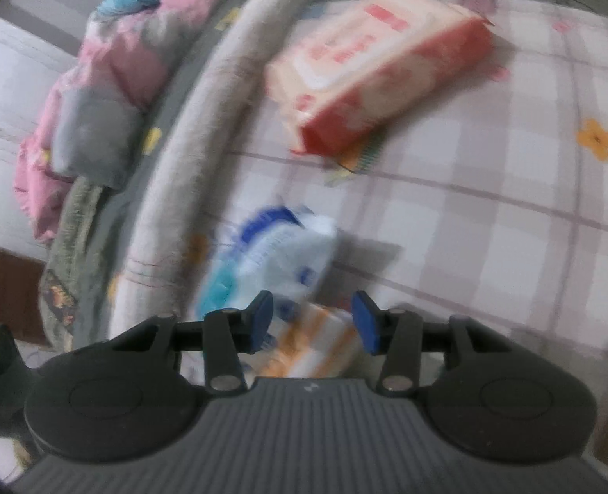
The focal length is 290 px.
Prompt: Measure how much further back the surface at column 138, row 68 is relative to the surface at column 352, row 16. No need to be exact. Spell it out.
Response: twenty-four centimetres

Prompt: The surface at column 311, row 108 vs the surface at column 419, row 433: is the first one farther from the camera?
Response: yes

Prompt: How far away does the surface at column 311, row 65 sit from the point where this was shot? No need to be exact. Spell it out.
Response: twenty-one centimetres

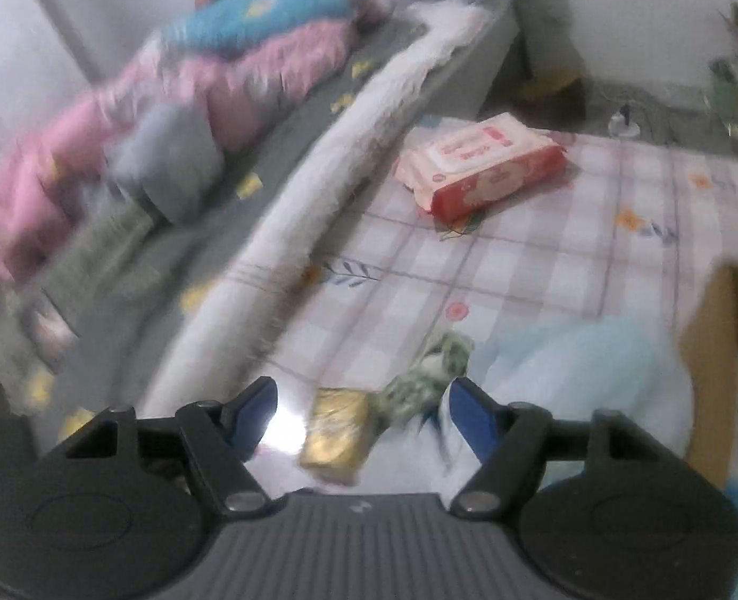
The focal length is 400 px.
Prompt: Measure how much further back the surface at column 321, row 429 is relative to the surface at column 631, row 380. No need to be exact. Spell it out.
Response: fourteen centimetres

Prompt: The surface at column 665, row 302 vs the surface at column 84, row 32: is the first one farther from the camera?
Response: no

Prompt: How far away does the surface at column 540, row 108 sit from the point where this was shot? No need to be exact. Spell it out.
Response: one hundred eighteen centimetres

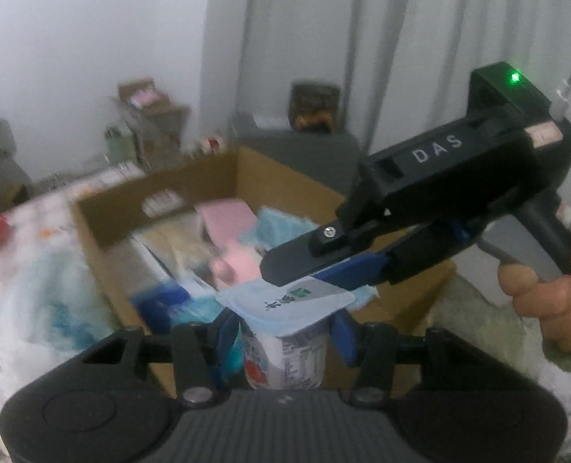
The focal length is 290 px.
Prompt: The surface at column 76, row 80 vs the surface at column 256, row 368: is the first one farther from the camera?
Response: yes

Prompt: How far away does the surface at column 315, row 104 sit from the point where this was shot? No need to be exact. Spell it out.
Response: one hundred twelve centimetres

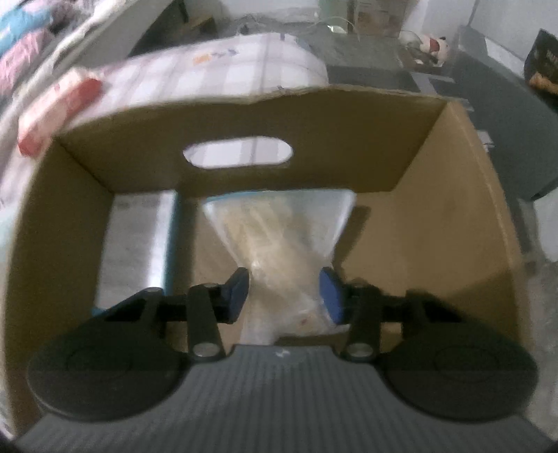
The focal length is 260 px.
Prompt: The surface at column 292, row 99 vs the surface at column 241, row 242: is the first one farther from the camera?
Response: no

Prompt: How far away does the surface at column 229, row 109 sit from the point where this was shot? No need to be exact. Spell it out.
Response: thirteen centimetres

